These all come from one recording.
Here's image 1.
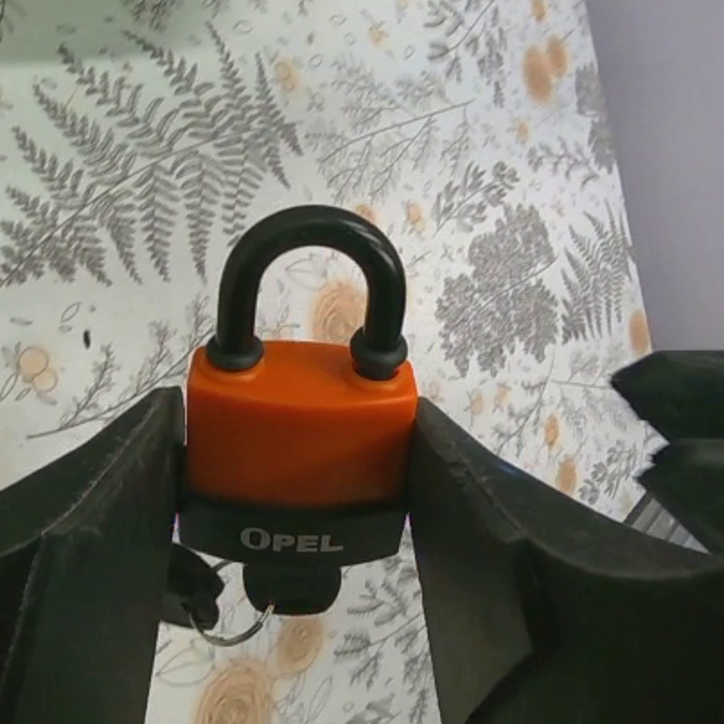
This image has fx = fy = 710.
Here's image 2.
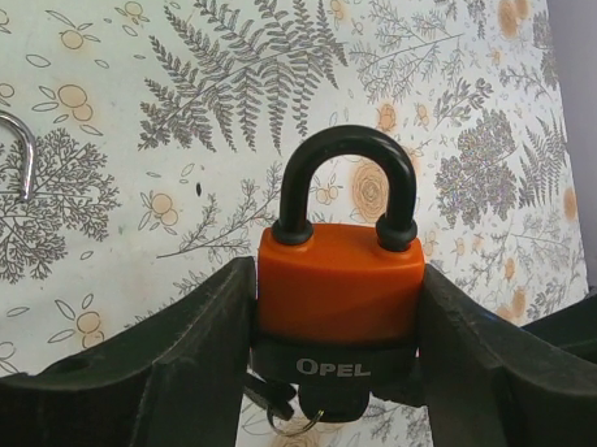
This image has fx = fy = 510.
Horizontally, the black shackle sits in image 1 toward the left.
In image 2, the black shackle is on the right.
